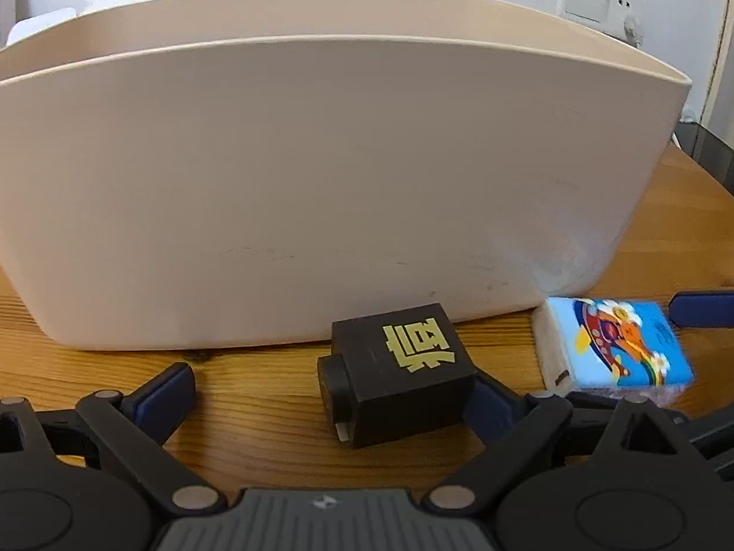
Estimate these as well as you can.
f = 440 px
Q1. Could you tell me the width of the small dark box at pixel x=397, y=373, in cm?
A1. 4.6 centimeters

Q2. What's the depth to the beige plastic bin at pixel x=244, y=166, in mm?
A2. 103 millimeters

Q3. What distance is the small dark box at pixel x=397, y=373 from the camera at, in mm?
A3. 124 millimeters

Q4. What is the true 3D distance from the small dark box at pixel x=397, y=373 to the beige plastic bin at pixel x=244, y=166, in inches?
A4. 2.8 inches

